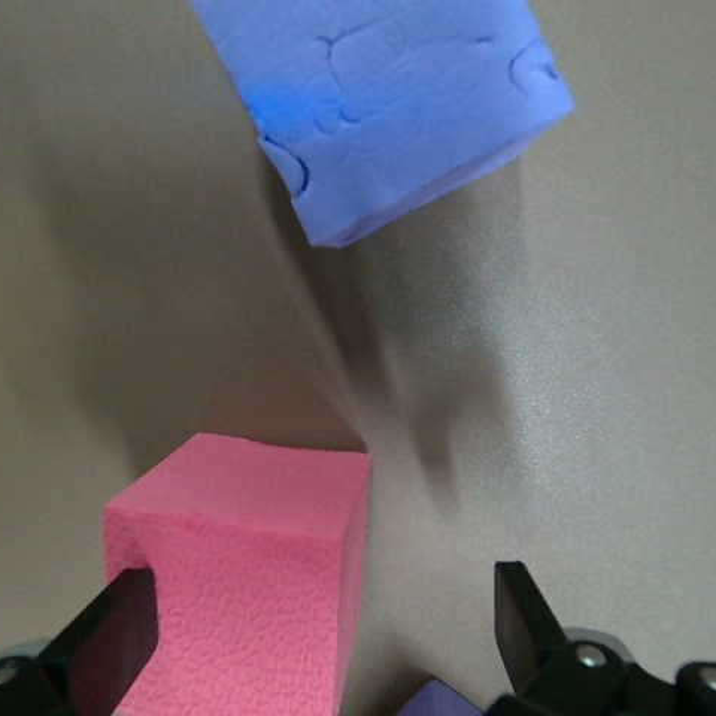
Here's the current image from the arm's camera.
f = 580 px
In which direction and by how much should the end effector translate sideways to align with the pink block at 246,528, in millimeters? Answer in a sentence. Lining my fingers up with the pink block at 246,528 takes a sideways move of 17 millimeters to the left.
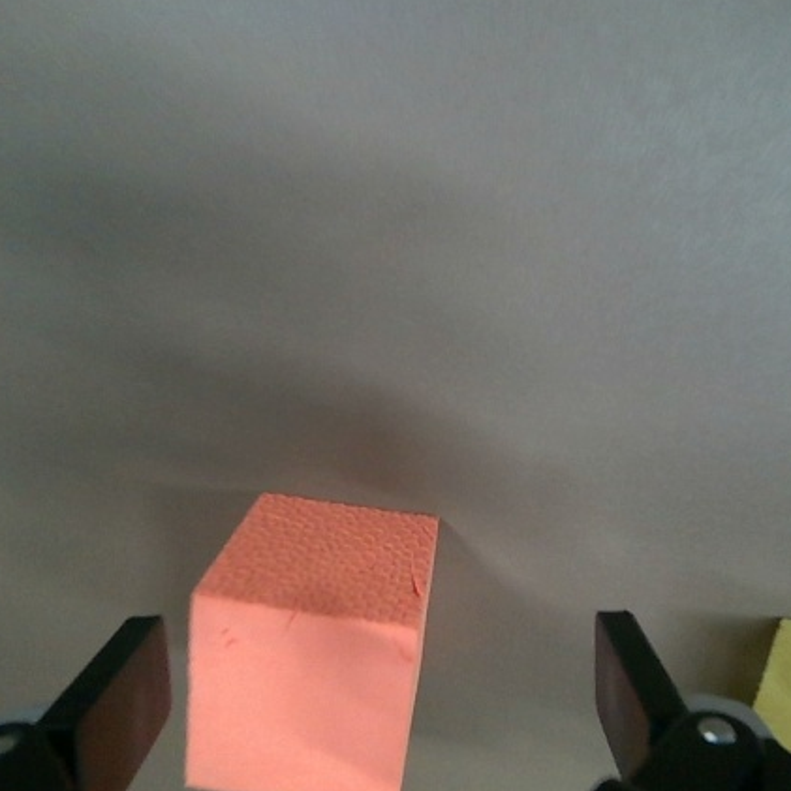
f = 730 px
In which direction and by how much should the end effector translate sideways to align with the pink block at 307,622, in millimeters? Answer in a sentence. Lining my fingers up with the pink block at 307,622 takes a sideways move of 20 millimeters to the left.
